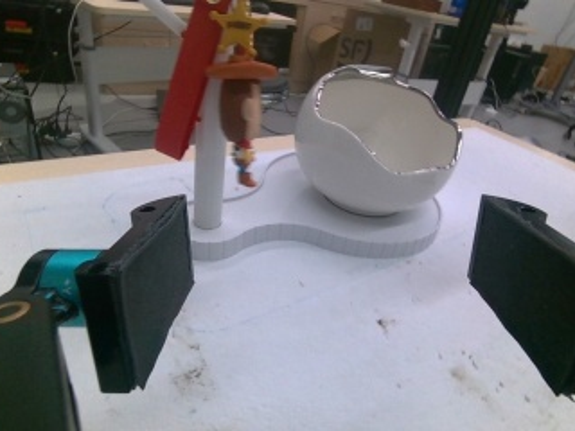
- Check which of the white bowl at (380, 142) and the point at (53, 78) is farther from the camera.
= point at (53, 78)
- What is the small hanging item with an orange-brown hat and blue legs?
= It is a small toy-like cowboy figure.
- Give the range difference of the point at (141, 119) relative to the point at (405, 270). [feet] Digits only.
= 5.8
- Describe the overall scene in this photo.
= Two dark gripper fingers reach over a scuffed white tabletop, facing a white stand that holds a bowl and has small colourful items hanging from its post. Behind the table is a cluttered room with other desks, cables and a cardboard box.
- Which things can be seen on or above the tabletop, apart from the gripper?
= There is a white bowl with a wavy silver rim, a white stand with a post, a cowboy figure, a red object, a yellow star-shaped piece and a teal cylindrical object.
